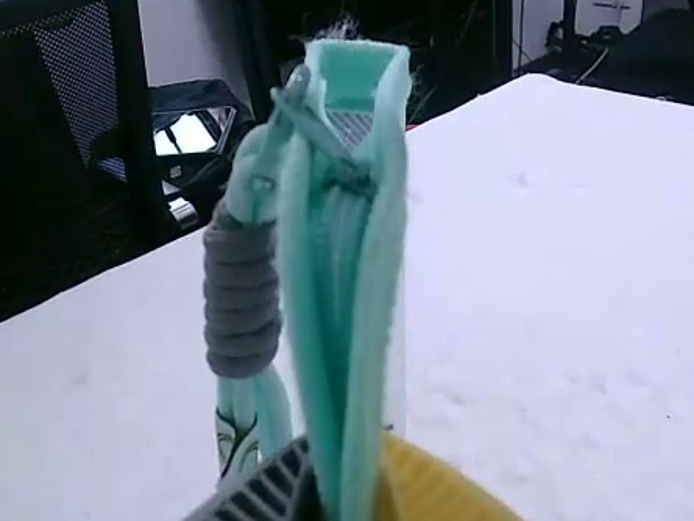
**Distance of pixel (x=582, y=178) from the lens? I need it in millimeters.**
604

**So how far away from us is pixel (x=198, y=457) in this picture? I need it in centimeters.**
39.3

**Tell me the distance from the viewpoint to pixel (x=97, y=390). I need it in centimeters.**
44.9

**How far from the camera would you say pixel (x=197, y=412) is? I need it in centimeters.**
42.4

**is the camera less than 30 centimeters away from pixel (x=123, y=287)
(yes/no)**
No

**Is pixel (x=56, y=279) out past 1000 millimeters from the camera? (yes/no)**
No

